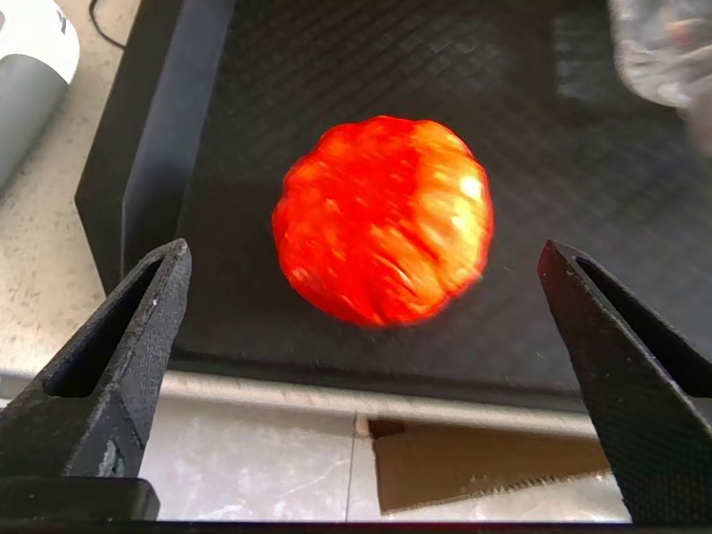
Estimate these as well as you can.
What's the camera's distance to the spot at (x=372, y=251)? Use centimetres. Round it. Reply in plain English.
16 cm.

How much farther away does the spot at (x=21, y=213) sit than the spot at (x=410, y=185)? Use centimetres. Round it. Reply in plain English.
10 cm farther.

I need to know: is the spot at (x=177, y=59) over 60 cm from the camera? Answer yes or no.
No.

Is the spot at (x=447, y=200) or is the spot at (x=661, y=35) the farther one from the camera? Reply in plain English.
The spot at (x=661, y=35) is further.

distance from camera to the spot at (x=321, y=245)? Use centimetres. Round it. Reply in plain English.
17 cm, roughly.

Measure the straight-line distance from the spot at (x=372, y=251) to the spot at (x=177, y=59). Use centimetres. Round it. Reply in plain English.
My estimate is 17 cm.

Length of the straight line joining the spot at (x=661, y=35) and the spot at (x=321, y=245)? Use centimetres. Round it. Reply in plain English.
Just about 18 cm.

